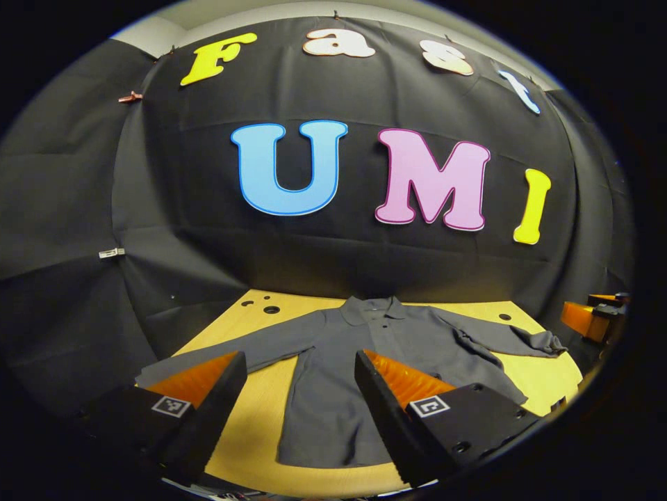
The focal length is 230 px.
Input: Tell me how far into the scene the spot at column 261, row 145 sits, measured from the camera. Report lengths in centimetres. Round it. Just the number.
Output: 54
Input: camera-to-spot at column 449, row 336 minus camera-to-spot at column 452, row 373? Report lengths in centimetres. Round it. Just the number.
Output: 16
Input: Is the spot at column 420, row 214 at less than 30 cm from the camera?
Output: no
Input: What's the camera depth reading for the spot at column 465, row 142? Report lengths in centimetres. Round it. Just the number.
Output: 51
Input: From the spot at column 465, row 142, how far is the spot at column 452, row 373? Report lengths in centimetres. Round it. Just the number.
Output: 68
